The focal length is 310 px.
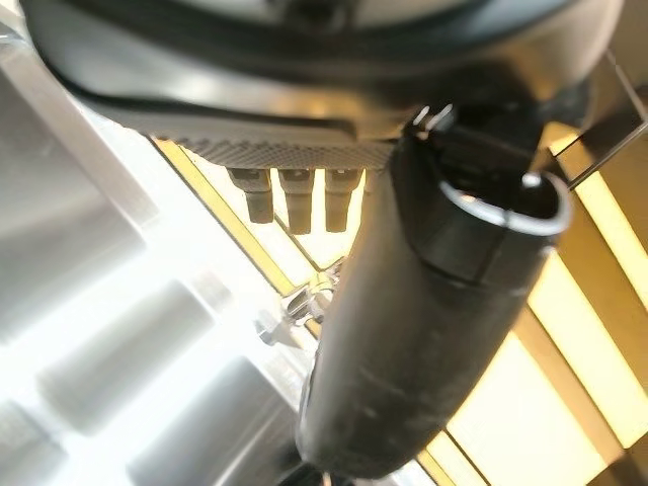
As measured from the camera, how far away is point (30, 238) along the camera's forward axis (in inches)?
12.13

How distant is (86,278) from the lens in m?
0.321

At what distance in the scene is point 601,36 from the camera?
1.70 inches

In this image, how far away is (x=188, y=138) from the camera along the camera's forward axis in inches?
2.66

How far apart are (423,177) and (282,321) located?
1.064ft

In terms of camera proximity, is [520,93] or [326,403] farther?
[326,403]

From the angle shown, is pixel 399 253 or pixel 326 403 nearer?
pixel 399 253

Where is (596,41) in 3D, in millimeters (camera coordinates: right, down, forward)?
(37, -30, 43)

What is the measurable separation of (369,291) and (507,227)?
2.9 centimetres

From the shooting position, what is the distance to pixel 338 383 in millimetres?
78

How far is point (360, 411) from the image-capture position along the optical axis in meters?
0.077

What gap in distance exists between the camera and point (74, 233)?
0.317m

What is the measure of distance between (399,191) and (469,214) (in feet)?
0.043

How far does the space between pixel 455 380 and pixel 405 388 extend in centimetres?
1.1

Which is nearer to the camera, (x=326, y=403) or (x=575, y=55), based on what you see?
(x=575, y=55)

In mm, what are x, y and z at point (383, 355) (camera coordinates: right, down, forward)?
(10, 22, 67)

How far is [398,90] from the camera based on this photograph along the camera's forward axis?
50 millimetres

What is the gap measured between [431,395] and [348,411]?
0.022 meters

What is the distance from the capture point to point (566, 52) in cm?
4.3

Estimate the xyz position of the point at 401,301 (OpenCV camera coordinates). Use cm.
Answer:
(1.3, 0.9, 6.1)
